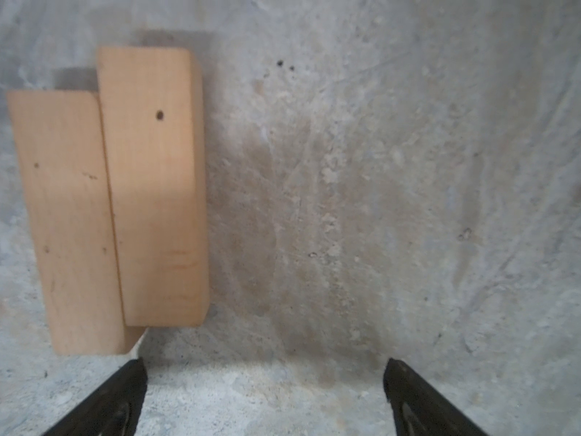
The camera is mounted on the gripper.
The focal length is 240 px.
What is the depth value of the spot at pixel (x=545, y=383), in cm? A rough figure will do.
It's about 11 centimetres away.
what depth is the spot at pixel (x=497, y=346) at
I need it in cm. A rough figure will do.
Somewhere near 11 centimetres.
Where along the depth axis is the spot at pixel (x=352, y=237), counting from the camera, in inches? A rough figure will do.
I'd say 4 inches.
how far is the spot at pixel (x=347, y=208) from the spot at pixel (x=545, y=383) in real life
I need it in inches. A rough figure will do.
Roughly 5 inches in a straight line.
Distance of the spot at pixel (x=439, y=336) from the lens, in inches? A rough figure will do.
Maybe 4 inches.
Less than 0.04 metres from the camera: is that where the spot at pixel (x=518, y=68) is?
no
